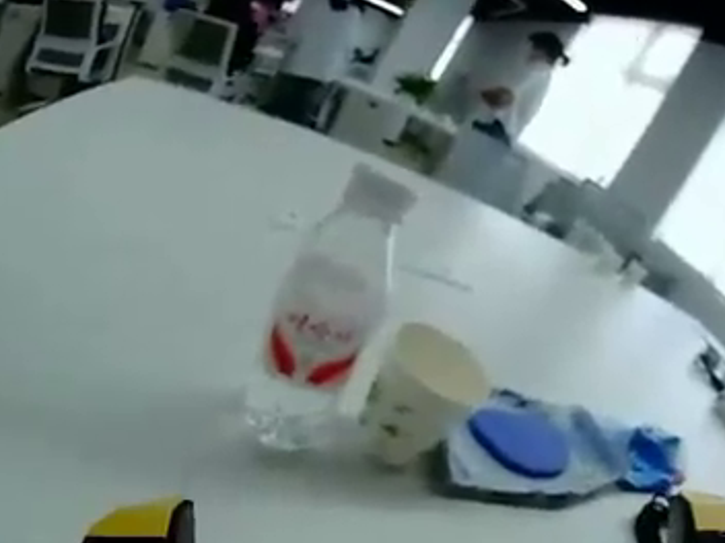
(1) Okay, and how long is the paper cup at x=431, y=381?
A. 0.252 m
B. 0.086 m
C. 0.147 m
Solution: B. 0.086 m
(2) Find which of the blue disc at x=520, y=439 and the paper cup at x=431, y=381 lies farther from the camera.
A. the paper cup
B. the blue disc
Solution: B. the blue disc
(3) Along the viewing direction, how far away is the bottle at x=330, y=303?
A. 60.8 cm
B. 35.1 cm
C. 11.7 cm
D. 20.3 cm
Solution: D. 20.3 cm
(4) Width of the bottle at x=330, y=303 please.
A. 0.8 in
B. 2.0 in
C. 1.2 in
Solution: B. 2.0 in
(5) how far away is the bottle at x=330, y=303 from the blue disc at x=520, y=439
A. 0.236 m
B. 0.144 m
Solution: A. 0.236 m
